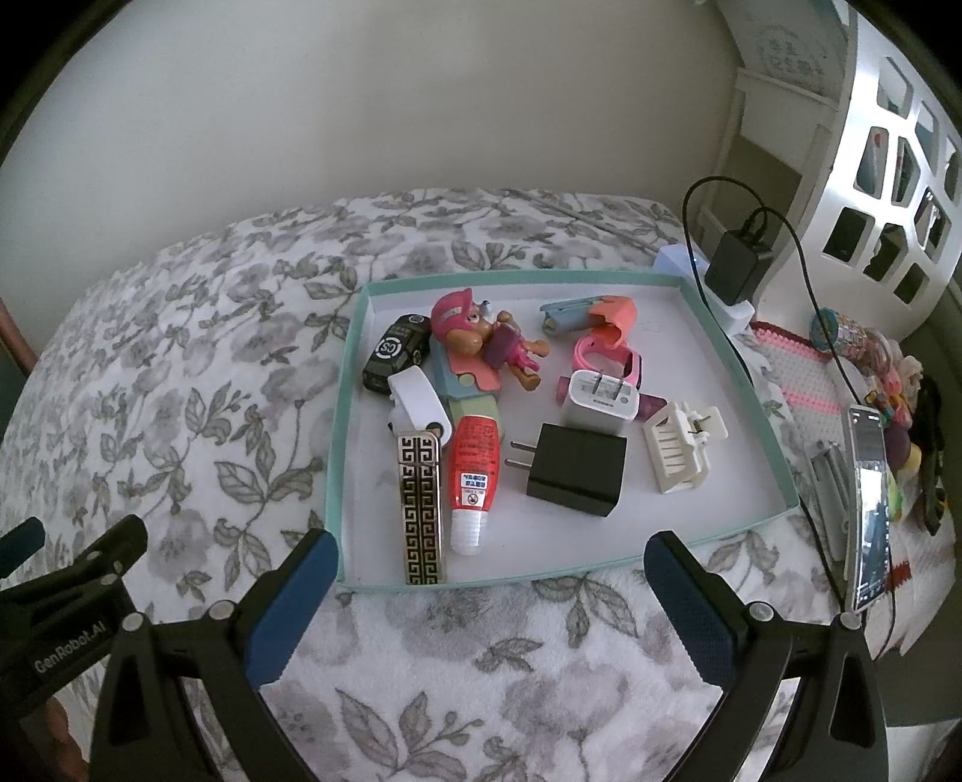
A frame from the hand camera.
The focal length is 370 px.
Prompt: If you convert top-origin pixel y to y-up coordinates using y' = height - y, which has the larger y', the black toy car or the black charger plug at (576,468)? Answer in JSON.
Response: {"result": "the black toy car"}

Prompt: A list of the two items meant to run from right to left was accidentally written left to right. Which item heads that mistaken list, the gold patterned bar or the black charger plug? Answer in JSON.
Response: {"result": "the gold patterned bar"}

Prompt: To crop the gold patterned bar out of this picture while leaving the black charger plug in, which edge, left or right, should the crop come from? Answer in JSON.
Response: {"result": "left"}

